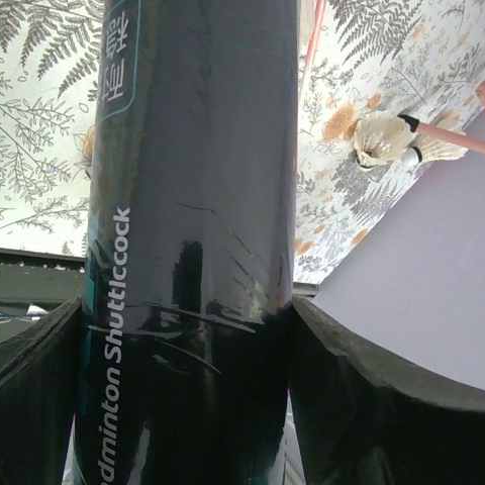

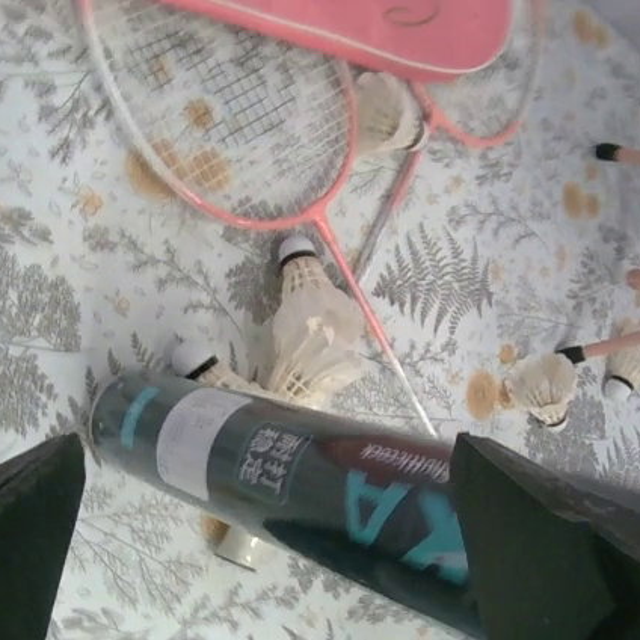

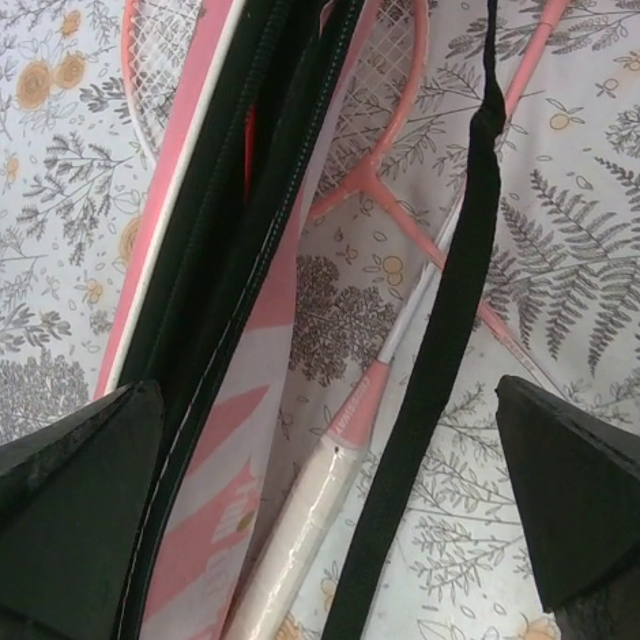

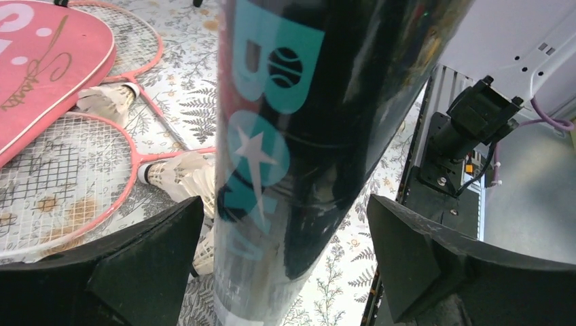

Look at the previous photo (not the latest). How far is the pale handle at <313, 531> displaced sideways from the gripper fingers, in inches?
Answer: Left by 0.3 inches
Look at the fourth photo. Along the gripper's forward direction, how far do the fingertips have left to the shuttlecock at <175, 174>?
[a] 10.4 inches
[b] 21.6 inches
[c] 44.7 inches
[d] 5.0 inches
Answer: [d] 5.0 inches
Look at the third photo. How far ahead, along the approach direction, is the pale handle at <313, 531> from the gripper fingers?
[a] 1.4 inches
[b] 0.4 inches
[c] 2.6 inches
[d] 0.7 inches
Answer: [a] 1.4 inches
